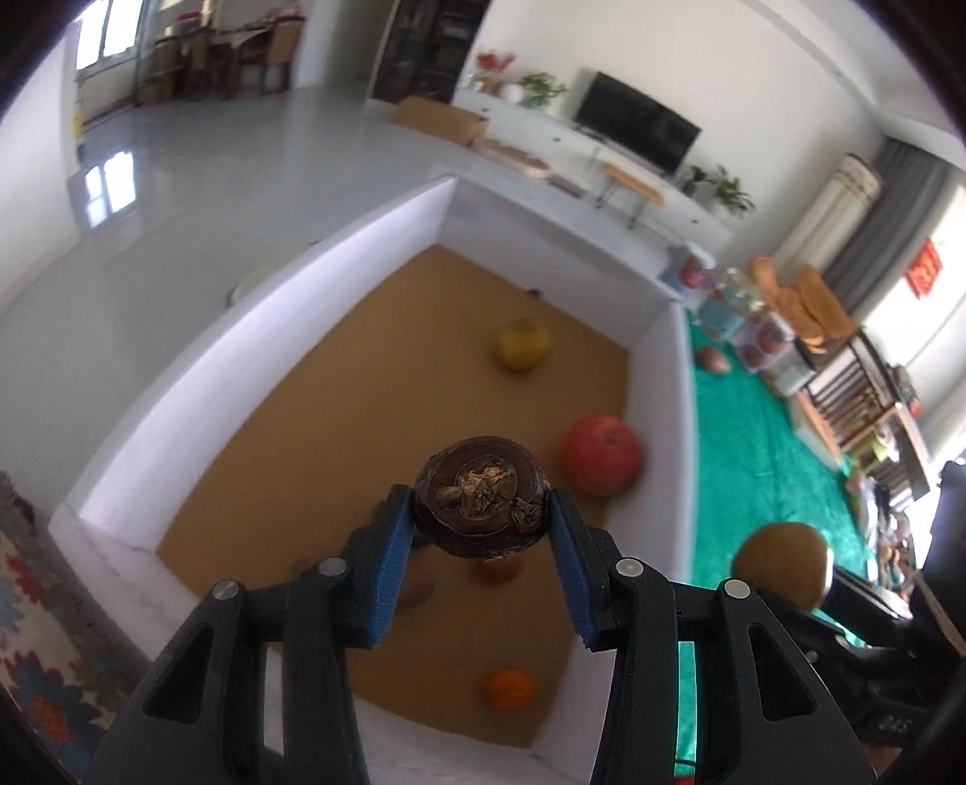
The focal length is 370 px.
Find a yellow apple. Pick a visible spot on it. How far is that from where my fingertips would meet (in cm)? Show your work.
Where the fingertips would meet: pixel (477, 497), depth ≈ 13.1 cm
Yellow apple: pixel (524, 345), depth ≈ 33.9 cm
Ahead = object depth - fingertip depth = 33.9 - 13.1 = 20.8 cm
Right of the fingertips ≈ 4.2 cm
Down from the fingertips ≈ -8.6 cm
Total distance = √(ahead² + right² + down²) = √(20.8² + 4.2² + (-8.6)²) = 22.9 cm
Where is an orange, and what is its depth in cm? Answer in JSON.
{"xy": [511, 689], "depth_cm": 18.4}
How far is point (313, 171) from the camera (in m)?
1.612
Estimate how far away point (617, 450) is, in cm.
28.1
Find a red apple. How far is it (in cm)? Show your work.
Pixel: (601, 454)
Opposite edges: (599, 499), (603, 414)
Size in the image = √((603 - 599)² + (499 - 414)²) = 85 px
Real size ≈ 7.1 cm
Depth = focal length × real size / size in the image = 370 × 7.1 / 85 = 30.9 cm
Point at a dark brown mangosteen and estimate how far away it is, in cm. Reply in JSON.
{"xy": [482, 505], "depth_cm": 11.3}
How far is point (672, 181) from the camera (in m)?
2.214
